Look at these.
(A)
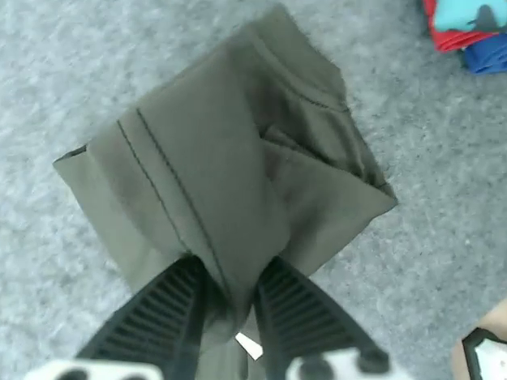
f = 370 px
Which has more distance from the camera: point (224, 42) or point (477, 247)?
point (477, 247)
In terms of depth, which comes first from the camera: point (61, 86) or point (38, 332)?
point (61, 86)
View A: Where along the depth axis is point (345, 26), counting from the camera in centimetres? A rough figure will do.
approx. 18 cm
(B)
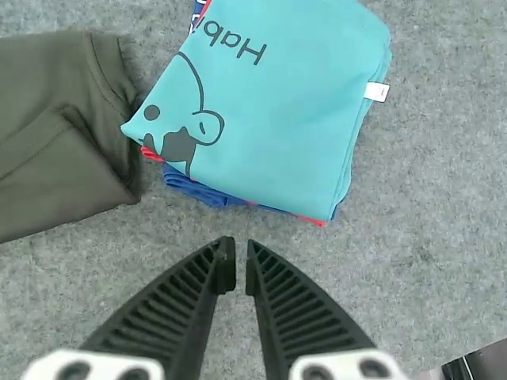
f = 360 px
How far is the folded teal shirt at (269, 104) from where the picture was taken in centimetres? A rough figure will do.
approx. 24 cm
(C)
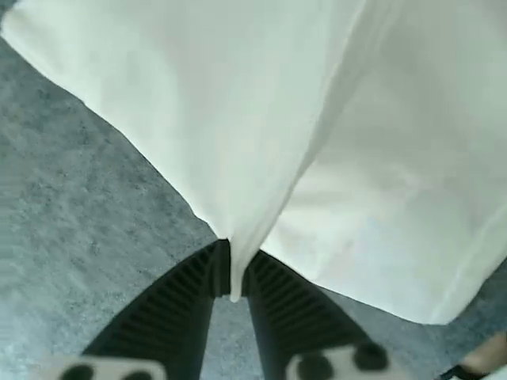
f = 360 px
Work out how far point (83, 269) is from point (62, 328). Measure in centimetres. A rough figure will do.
approx. 6 cm
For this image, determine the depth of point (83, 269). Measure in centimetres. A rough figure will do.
approx. 21 cm
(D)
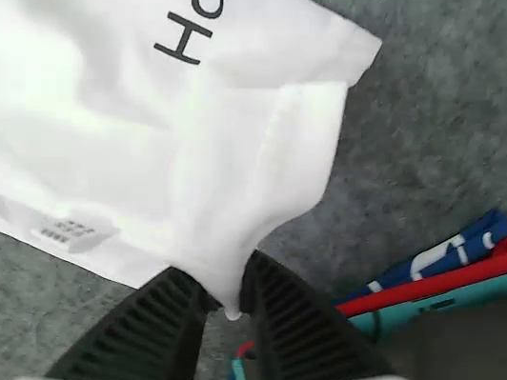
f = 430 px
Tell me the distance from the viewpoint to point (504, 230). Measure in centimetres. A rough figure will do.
approx. 22 cm
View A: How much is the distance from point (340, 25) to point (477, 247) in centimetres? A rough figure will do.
approx. 14 cm
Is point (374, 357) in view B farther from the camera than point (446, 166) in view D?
no
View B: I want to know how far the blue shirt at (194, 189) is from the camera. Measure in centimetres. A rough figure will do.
approx. 27 cm
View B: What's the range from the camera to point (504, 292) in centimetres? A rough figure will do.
approx. 34 cm
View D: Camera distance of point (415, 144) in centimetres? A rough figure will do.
approx. 21 cm
